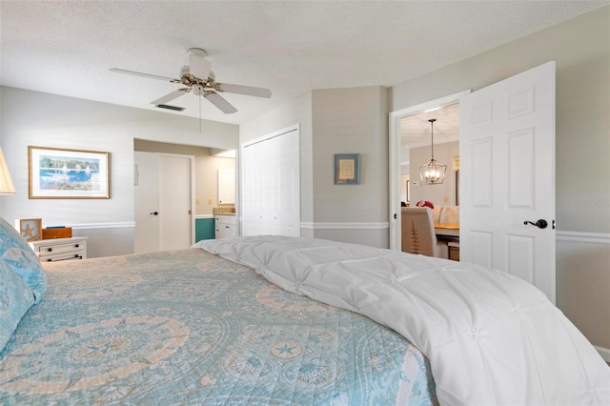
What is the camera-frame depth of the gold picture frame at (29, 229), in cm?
315.8
